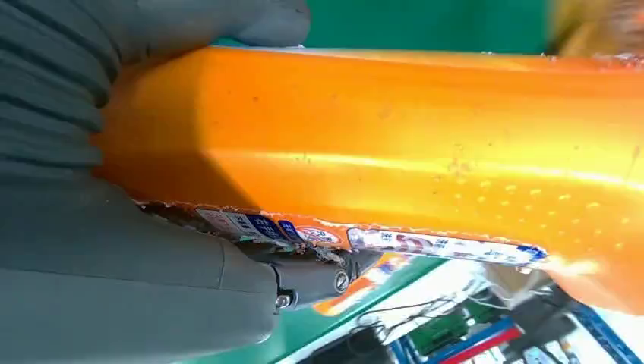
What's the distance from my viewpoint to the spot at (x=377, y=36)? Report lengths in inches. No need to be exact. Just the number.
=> 9
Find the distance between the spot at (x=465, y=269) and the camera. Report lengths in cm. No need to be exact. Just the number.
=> 77
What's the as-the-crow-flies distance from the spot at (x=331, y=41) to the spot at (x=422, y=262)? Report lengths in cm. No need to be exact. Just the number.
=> 56
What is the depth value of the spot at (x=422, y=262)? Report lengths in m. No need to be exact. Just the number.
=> 0.68
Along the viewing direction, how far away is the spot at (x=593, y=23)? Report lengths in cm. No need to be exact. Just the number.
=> 30
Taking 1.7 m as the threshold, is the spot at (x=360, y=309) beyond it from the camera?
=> no
